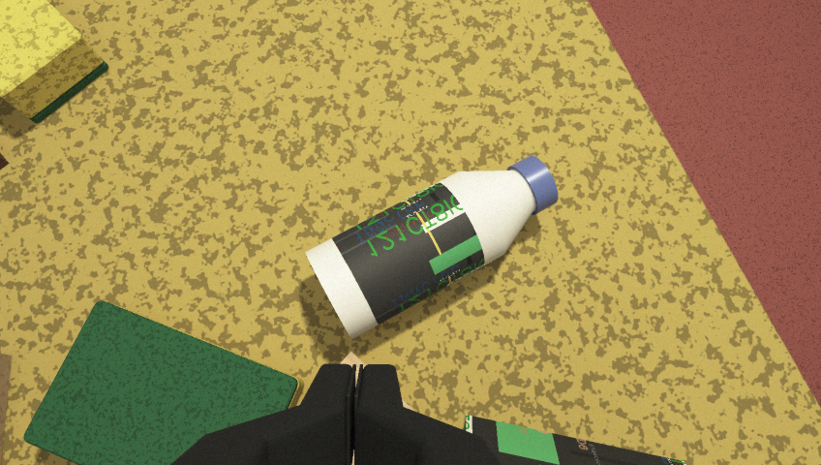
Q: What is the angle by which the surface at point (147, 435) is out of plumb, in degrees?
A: 90°
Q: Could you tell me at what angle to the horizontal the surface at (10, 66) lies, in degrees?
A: 0°
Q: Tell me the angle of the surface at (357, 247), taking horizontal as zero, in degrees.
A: 21°
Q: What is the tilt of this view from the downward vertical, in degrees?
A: 16°
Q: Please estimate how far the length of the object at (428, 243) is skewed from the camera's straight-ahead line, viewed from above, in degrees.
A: 57°
